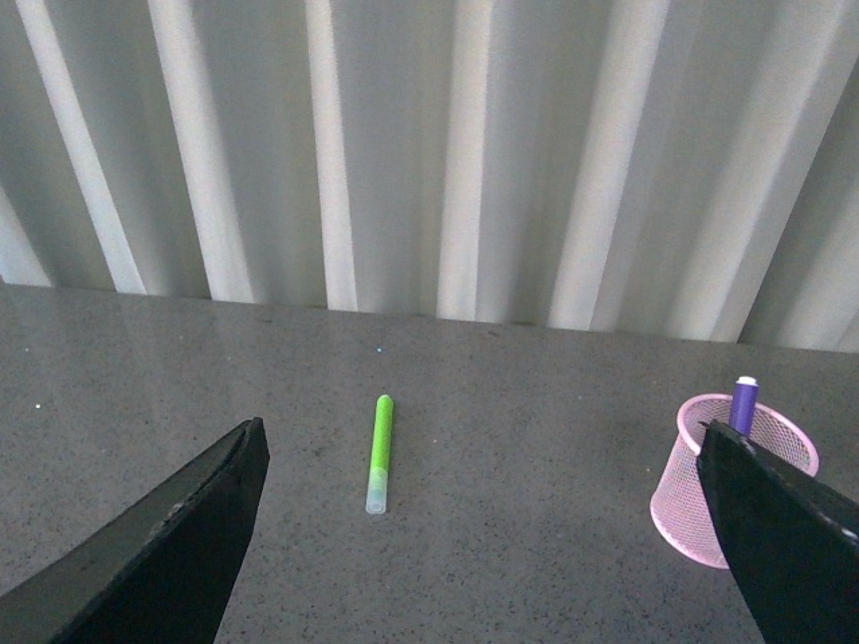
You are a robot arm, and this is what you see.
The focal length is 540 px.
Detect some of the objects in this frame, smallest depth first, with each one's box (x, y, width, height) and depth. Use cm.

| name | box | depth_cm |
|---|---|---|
| purple marker | [729, 376, 29, 60] | 39.1 |
| green marker | [365, 394, 28, 120] | 43.5 |

